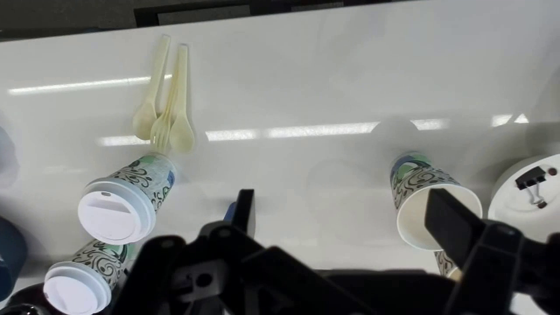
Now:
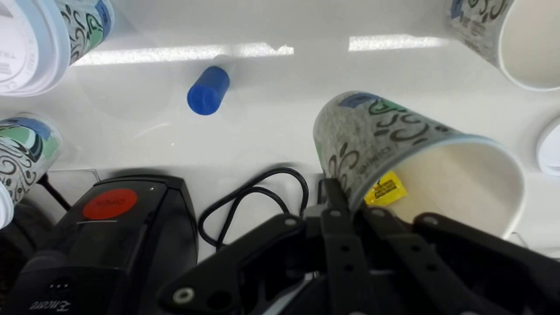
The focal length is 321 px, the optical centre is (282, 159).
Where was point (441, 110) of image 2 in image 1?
[397, 233]
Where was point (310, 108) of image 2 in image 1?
[302, 228]
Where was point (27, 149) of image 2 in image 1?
[119, 255]
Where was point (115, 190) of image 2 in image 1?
hidden
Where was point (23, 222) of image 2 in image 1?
hidden
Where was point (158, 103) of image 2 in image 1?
[200, 221]
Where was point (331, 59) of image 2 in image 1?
[315, 200]
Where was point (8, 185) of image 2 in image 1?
[109, 283]
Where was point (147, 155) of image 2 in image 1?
hidden
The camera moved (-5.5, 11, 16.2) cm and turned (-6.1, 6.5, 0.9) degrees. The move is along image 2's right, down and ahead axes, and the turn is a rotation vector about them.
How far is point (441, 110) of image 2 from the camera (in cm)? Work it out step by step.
Same point in image 1: (397, 233)
Lens distortion: small
Corrected for the turn = (397, 233) rotated by (6.1, -6.5, -0.9) degrees = (356, 194)
Shift in x = 356 - 441 = -85 px
Pixels from centre = 356 - 282 = 74 px
Depth = (focal length * move right - pixels from centre * move ahead) / shift = (321 * (-5.5) - 74 * 16.2) / (-85) = (-1765.5 - 1198.8) / (-85) = -2964.3 / (-85) = 34.9 cm
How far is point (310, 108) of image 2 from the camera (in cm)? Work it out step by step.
Same point in image 1: (302, 228)
Lens distortion: small
Corrected for the turn = (302, 228) rotated by (6.1, -6.5, -0.9) degrees = (266, 193)
Shift in y = 193 - 108 = 85 px
Pixels from centre = 193 - 159 = 34 px
Depth = (focal length * move down - pixels from centre * move ahead) / shift = (321 * 11 - 34 * 16.2) / 85 = (3531 - 550.8) / 85 = 2980.2 / 85 = 35.1 cm
